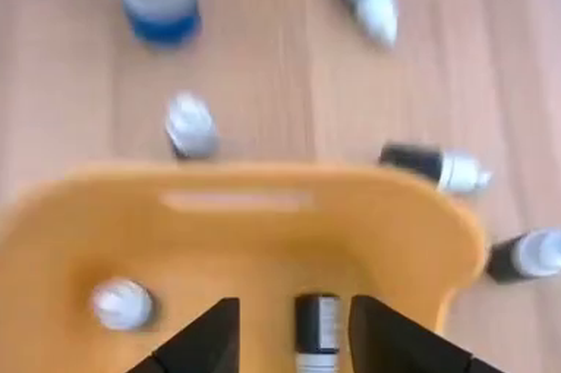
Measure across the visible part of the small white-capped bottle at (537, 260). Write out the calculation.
Physical size ≈ 1.8 cm
Opposite edges: (533, 232), (541, 277)
Size in pixels = sqrt((541 - 533)^2 + (277 - 232)^2) = 46 px
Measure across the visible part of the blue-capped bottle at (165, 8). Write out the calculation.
Physical size ≈ 3.3 cm
Opposite edges: (125, 8), (198, 8)
Size in pixels = 198 - 125 = 73 px
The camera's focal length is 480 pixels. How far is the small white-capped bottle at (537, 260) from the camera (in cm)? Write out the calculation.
Depth = focal length * physical size / size in pixels = 480 * 1.8 / 46 = 18.8 cm
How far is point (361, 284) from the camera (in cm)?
20.7
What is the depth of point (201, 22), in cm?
23.3
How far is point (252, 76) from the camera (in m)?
0.230
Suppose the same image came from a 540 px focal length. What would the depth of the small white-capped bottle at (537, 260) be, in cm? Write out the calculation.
Depth = focal length * physical size / size in pixels = 540 * 1.8 / 46 = 21.1 cm
